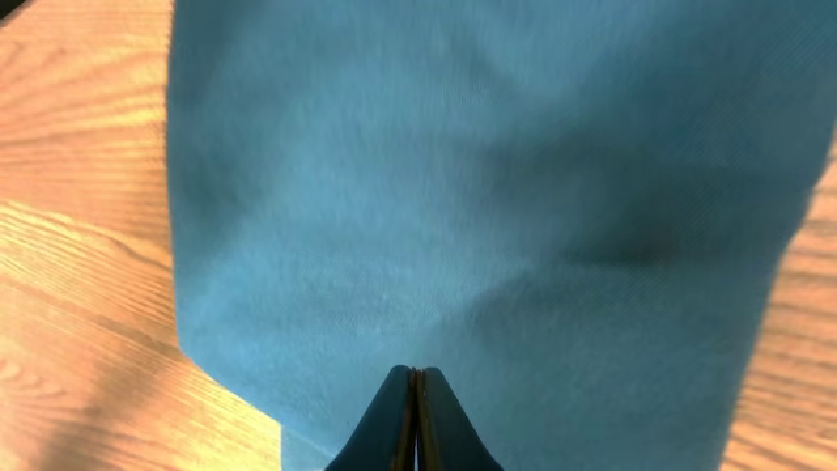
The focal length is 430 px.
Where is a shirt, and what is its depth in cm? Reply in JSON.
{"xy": [497, 196], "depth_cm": 16.5}
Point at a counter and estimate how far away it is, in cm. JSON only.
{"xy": [79, 288], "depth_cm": 32.8}
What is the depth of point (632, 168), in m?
0.14
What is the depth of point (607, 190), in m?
0.15
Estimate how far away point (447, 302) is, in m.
0.18
